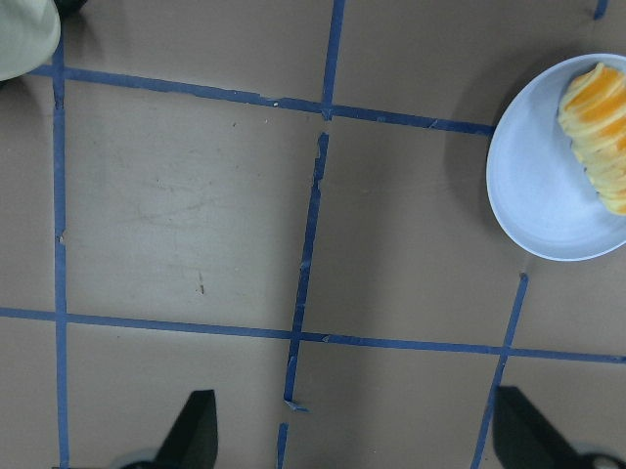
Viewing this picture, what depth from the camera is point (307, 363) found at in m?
0.502

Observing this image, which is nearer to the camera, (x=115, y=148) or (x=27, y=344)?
(x=115, y=148)

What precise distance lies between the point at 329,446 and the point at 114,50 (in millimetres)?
476

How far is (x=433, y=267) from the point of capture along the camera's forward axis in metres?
0.482

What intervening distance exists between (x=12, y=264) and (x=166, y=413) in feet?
0.737

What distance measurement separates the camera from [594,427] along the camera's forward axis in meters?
0.563

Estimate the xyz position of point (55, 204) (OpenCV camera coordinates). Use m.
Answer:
(-0.249, -0.028, 0.430)

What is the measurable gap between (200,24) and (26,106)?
172mm

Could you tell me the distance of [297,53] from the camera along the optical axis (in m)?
0.410

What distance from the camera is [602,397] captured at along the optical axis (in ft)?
1.808

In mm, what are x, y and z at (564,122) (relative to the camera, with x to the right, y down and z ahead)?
(236, -106, 431)

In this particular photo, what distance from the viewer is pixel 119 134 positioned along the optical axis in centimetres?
41.7

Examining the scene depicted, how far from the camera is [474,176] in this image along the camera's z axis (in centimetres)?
45.8

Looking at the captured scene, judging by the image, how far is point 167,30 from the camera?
39.6 cm

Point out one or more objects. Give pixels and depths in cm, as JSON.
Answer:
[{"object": "plate", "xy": [539, 204], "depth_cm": 46.7}]

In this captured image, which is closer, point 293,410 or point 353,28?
point 353,28

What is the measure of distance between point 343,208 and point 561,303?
10.82 inches

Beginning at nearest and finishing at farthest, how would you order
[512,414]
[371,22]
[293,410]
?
[512,414]
[371,22]
[293,410]
